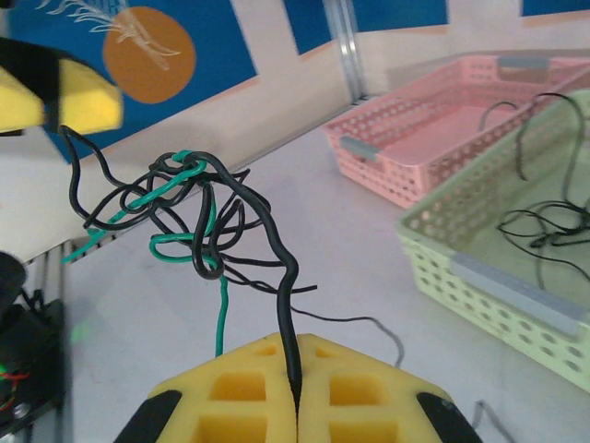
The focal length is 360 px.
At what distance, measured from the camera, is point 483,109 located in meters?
0.589

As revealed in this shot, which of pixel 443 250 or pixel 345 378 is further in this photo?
pixel 443 250

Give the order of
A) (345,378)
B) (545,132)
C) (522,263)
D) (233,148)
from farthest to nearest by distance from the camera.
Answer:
(233,148) → (545,132) → (522,263) → (345,378)

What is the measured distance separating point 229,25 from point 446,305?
65.6 centimetres

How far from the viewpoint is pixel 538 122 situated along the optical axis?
0.370 m

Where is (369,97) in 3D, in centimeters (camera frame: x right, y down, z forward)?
(18.4, -30.0, 87.3)

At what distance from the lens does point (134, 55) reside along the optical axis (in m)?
0.643

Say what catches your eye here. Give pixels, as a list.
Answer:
- cables (198,217)

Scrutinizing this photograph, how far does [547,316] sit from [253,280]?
29.8 centimetres

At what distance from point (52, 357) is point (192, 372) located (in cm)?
45.4

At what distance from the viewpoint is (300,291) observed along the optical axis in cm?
39.1

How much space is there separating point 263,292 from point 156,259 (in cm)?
21.6

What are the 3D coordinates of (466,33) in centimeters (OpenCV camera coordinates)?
(29.1, -31.4, 60.0)

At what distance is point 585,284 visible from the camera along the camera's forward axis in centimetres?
29.1

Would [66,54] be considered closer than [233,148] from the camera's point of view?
Yes

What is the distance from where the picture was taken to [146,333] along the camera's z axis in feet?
1.359

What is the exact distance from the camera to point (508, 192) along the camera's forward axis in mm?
378

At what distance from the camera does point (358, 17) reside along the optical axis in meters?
0.789
